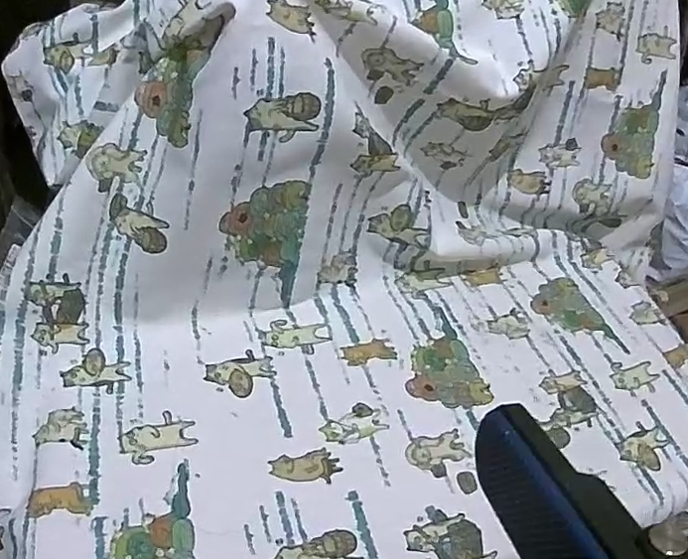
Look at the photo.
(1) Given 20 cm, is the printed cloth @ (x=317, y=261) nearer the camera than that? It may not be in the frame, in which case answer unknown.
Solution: no
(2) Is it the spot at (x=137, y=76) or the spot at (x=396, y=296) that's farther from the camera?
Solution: the spot at (x=396, y=296)
